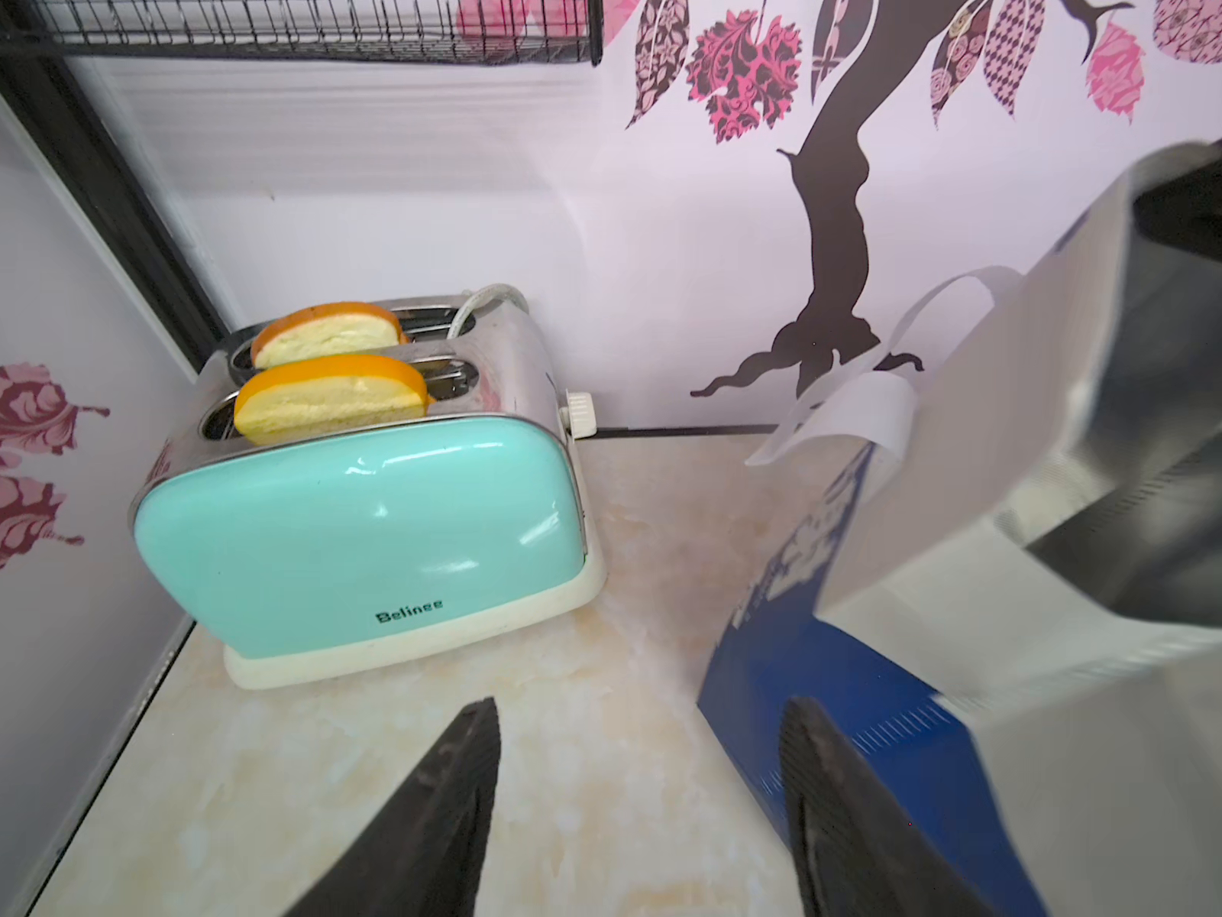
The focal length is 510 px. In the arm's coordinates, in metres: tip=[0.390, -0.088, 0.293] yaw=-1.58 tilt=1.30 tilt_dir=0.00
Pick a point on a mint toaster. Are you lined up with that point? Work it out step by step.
Mint toaster: at (369, 533)
Spot straight below the gripper: below the image
Offset right in the image ≈ -0.154 m
Offset up in the image ≈ 0.151 m
Image right, in the arm's axes = (cos(yaw), sin(yaw)) = (cos(-1.58), sin(-1.58)) = (-0.009, -1.000)
Image up, in the arm's axes = (-sin(yaw), cos(yaw)) = (1.000, -0.009)
Move = offset right × image right + offset up × image up = -0.154 × (-0.009, -1.000) + 0.151 × (1.000, -0.009) = (0.152, 0.153) m
Target = tip + move = (0.390, -0.088) + (0.152, 0.153) = (0.542, 0.065) m
Distance to move = √(0.152² + 0.153²) = 0.216 m
Lined up (within 0.02 m)? 0.216 ≥ 0.02, so no
